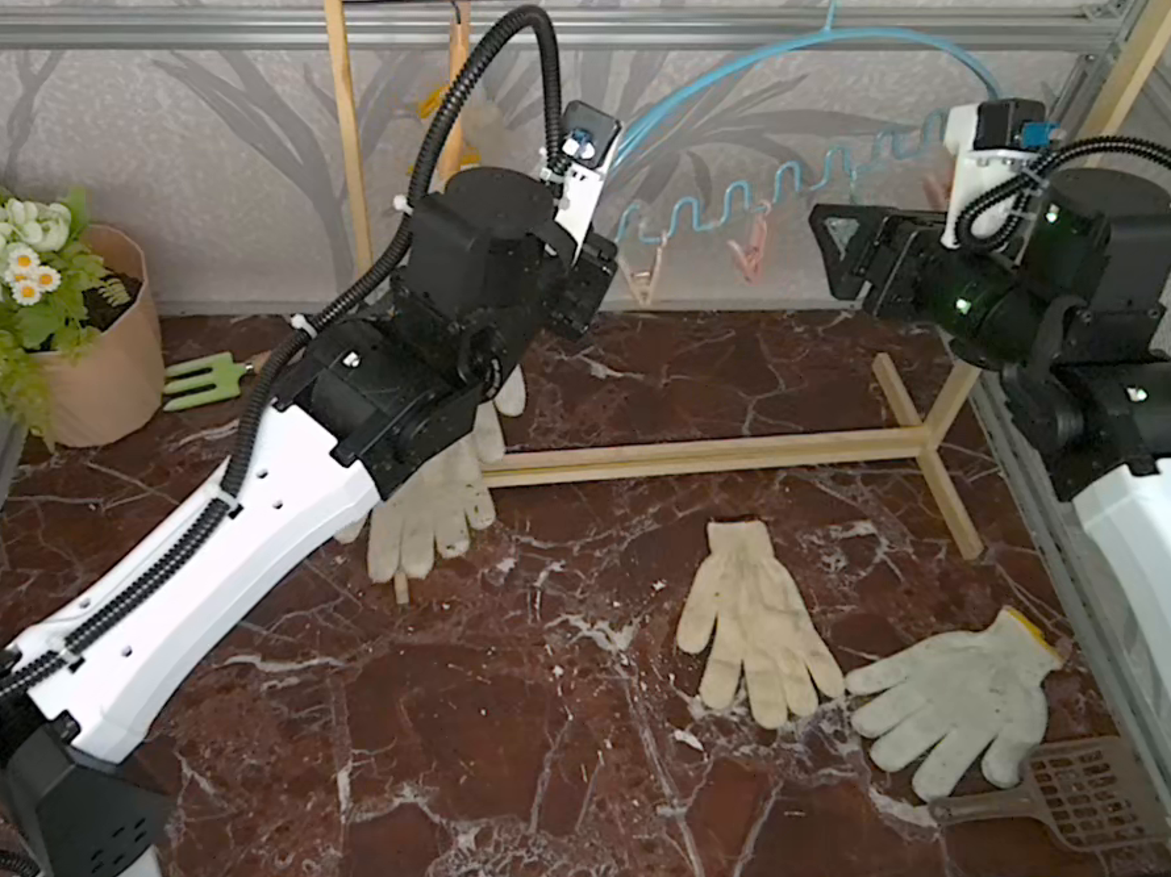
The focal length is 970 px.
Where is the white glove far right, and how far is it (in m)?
(938, 701), 0.906 m
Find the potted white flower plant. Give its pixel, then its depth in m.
(53, 310), 0.888 m
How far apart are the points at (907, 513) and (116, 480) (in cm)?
86.3
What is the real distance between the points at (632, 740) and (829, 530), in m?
0.323
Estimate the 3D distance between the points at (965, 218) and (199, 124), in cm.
78.4
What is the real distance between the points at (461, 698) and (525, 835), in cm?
13.3
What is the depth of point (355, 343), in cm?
50.0
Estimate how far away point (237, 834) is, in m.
0.835
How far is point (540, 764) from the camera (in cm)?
87.0
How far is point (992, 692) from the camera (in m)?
0.906
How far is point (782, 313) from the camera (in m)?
1.233
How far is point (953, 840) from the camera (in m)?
0.828
